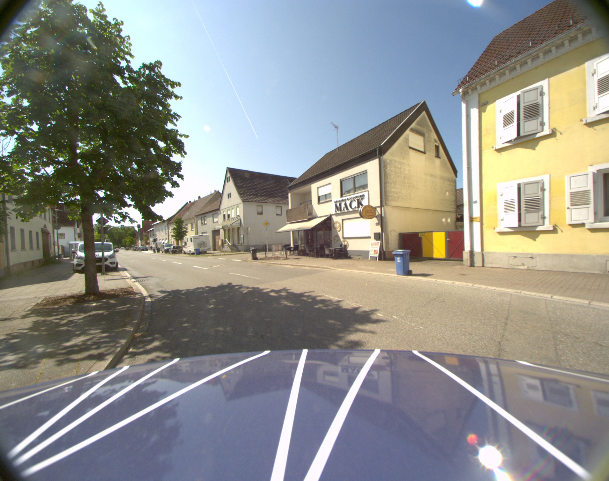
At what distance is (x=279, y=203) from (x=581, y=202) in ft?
92.7

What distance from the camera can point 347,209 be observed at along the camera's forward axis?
47.0 ft

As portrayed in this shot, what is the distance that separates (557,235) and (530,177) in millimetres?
2074

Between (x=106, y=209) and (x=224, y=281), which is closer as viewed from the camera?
(x=106, y=209)

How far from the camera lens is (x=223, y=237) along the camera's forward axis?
34.6 m

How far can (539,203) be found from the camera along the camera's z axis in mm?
7070

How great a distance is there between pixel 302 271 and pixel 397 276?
198 inches

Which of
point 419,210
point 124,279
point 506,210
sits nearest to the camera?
point 506,210

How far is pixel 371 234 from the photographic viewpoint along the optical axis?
42.3 feet

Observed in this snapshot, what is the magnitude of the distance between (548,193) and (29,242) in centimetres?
3098

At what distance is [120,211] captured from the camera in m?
6.63

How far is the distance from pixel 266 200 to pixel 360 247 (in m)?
20.4

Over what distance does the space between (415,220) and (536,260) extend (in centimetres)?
691

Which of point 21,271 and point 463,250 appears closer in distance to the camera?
point 463,250

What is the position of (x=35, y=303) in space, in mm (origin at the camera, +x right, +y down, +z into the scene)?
(-7998, 1789, 6336)

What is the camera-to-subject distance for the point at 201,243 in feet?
101

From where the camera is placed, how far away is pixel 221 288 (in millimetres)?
8262

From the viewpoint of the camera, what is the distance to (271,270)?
12.3 metres

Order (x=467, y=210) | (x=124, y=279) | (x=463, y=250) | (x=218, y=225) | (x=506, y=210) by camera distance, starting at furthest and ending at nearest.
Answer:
(x=218, y=225)
(x=124, y=279)
(x=463, y=250)
(x=467, y=210)
(x=506, y=210)

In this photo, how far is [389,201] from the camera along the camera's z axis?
12144 millimetres

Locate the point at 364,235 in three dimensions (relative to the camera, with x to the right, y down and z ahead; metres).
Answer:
(3.67, -0.47, 13.46)

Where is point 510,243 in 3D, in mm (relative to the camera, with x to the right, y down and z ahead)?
(7453, 35, 7773)

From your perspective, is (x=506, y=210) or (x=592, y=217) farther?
(x=506, y=210)
